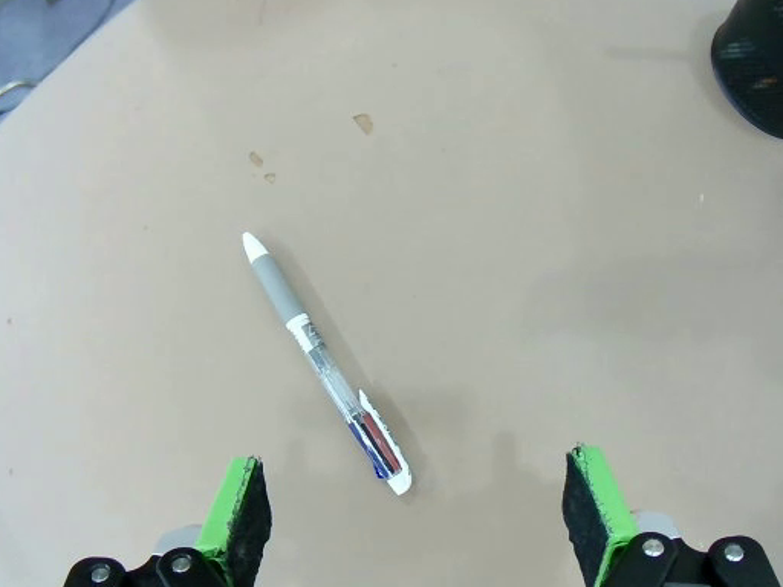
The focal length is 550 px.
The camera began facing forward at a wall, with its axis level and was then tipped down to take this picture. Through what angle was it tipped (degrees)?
78 degrees
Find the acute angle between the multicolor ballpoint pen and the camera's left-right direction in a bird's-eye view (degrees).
57 degrees
